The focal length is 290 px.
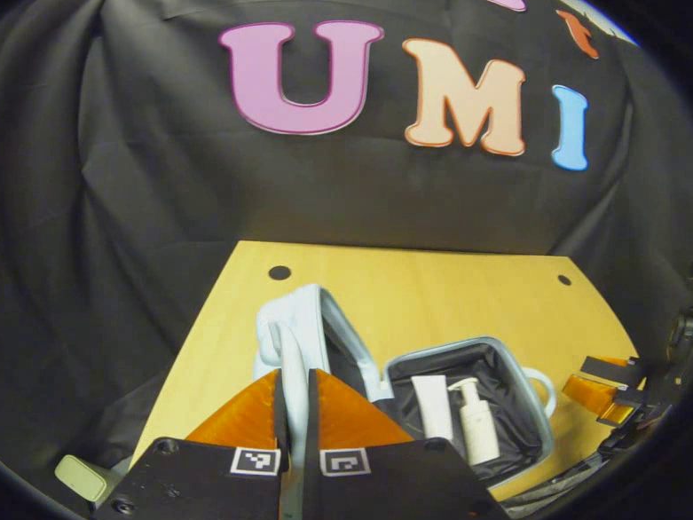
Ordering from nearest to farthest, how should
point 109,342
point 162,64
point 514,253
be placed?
point 162,64
point 109,342
point 514,253

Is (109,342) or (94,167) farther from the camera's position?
(109,342)

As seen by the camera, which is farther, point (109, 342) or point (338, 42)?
point (109, 342)

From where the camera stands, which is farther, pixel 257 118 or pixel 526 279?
pixel 526 279

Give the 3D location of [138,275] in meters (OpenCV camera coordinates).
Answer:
(-0.586, 0.056, 0.651)

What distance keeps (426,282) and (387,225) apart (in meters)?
0.191

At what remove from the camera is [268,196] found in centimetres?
64.0

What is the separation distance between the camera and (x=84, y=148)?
0.390 meters

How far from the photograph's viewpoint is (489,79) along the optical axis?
0.480 meters

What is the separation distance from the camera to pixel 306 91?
1.582 ft

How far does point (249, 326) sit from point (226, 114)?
1.649 ft

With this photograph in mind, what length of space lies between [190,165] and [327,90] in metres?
0.367

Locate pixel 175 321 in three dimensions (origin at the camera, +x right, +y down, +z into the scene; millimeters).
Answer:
(-570, 245, 813)

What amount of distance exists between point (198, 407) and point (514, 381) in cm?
50.4

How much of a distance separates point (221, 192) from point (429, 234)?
55.2 centimetres

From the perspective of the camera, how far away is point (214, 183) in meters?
0.595

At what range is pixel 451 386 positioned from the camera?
1.337ft

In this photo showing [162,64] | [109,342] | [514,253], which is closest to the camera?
[162,64]

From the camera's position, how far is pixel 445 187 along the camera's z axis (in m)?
0.658

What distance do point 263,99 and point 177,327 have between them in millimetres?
847

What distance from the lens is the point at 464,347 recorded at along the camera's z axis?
1.372 feet

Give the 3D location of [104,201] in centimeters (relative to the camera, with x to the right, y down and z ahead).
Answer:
(-58.7, -16.3, 49.5)

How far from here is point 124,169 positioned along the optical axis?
49.0 cm
